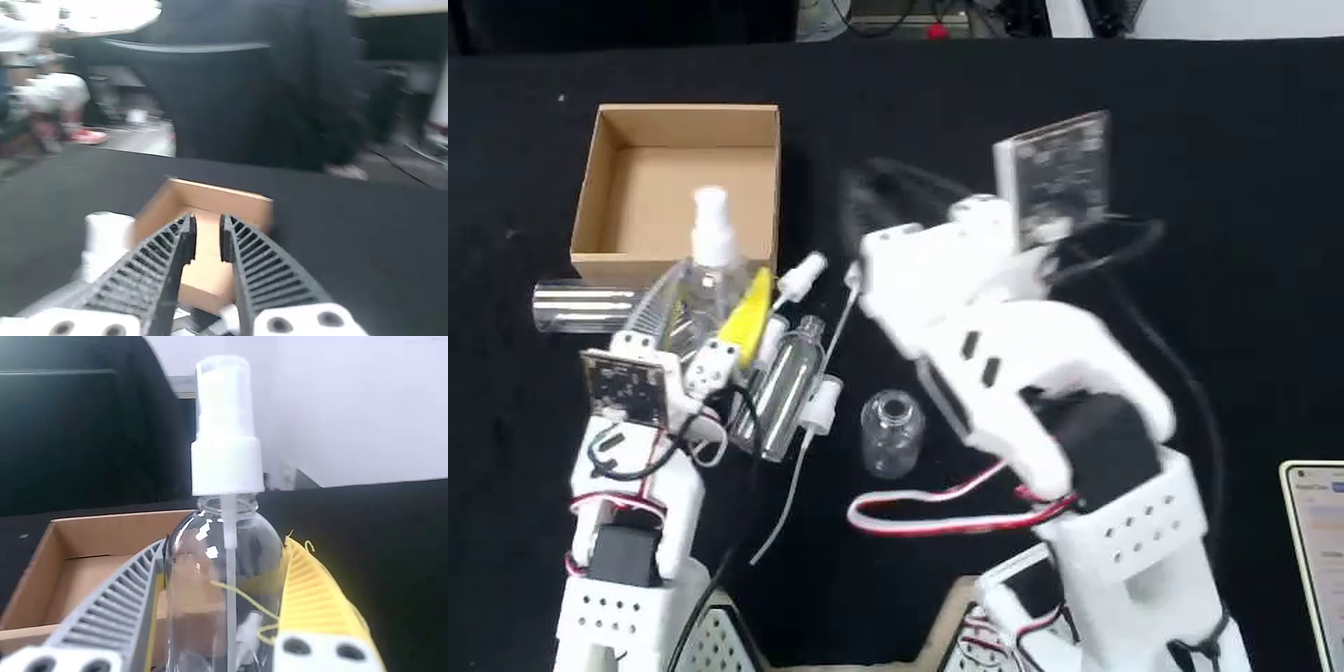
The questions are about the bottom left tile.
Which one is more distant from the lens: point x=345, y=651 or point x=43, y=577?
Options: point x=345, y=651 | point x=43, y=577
point x=43, y=577
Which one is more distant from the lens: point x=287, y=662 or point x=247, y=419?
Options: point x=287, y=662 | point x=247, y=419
point x=247, y=419
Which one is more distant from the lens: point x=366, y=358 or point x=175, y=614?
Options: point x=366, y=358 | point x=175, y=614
point x=366, y=358
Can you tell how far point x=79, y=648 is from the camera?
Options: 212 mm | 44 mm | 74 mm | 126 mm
74 mm
